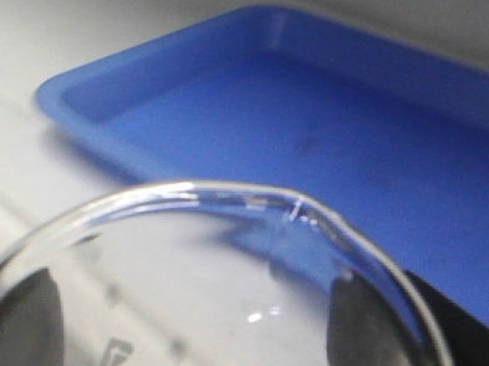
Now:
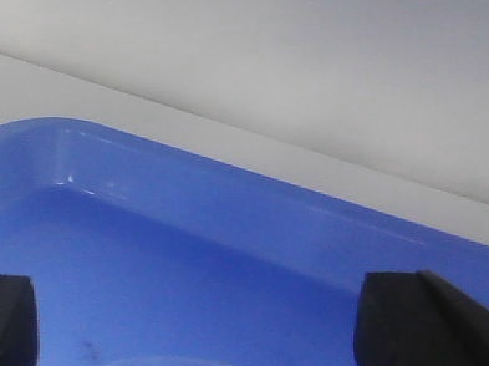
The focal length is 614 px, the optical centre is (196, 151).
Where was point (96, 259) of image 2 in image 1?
[301, 90]
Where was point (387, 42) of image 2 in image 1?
out of view
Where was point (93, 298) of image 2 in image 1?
[302, 107]
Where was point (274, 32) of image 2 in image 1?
out of view
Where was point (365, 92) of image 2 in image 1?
out of view
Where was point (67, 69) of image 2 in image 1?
out of view
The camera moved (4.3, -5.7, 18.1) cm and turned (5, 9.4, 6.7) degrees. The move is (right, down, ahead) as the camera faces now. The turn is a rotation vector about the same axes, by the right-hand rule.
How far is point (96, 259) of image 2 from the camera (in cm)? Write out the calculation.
In image 1: (301, 90)
Lens distortion: small
Corrected for the turn = (301, 90) rotated by (-5, -9.4, -6.7) degrees = (195, 138)
Shift in y = 138 - 259 = -121 px
Pixels from centre = 138 - 151 = -13 px
Depth = (focal length * move down - pixels from centre * move ahead) / shift = (614 * (-5.7) - (-13) * 18.1) / (-121) = (-3499.8 - (-235.3)) / (-121) = -3264.5 / (-121) = 27.0 cm
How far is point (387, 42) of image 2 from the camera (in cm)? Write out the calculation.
In image 1: out of view, so can't triangulate
Estimated depth: about 38.5 cm
